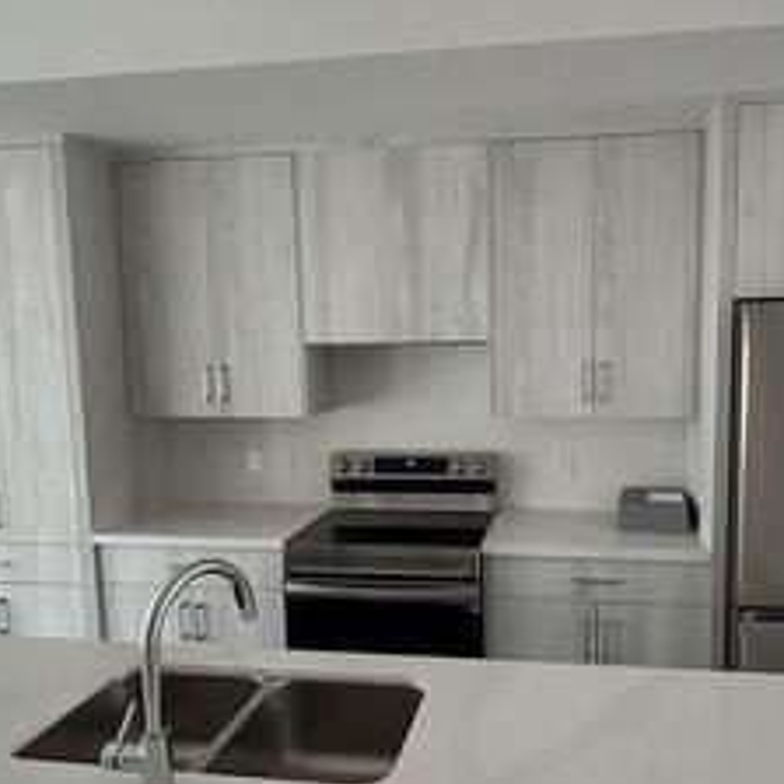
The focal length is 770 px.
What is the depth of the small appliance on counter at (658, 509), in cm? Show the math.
Endpoints: (617, 509), (698, 510)
True size ≈ 31.8 cm
Size in pixels = √((698 − 617)² + (510 − 509)²) = 81 px
Distance from the camera = focal length × true size ÷ size in pixels = 770 × 31.8 ÷ 81 = 302.3 cm
